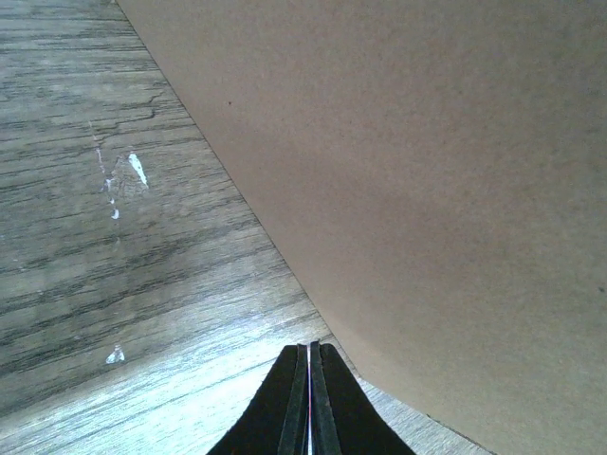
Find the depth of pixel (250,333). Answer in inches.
I'd estimate 5.7in.
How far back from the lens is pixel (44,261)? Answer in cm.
Approximately 11.5cm.
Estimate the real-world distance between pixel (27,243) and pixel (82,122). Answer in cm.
Looks like 4.2cm.
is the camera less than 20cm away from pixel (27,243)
Yes.
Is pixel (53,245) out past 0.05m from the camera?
Yes.
